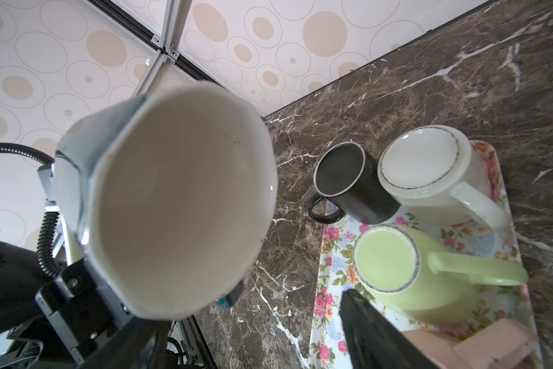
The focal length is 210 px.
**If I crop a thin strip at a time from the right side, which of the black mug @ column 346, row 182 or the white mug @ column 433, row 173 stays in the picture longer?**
The black mug

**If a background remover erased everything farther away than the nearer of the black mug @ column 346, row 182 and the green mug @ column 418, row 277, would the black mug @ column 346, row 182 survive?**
No

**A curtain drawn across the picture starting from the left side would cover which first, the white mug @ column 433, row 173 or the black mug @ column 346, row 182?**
The black mug

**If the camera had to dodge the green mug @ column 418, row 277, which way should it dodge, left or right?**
Left

